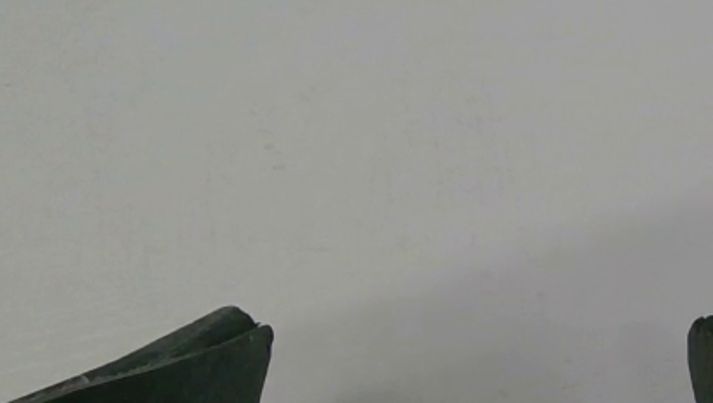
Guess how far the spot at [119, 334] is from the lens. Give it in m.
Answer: 0.214 m
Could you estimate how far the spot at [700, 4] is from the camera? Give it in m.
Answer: 0.282 m
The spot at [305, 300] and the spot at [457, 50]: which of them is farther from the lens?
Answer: The spot at [457, 50]
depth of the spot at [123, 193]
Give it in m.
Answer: 0.239 m
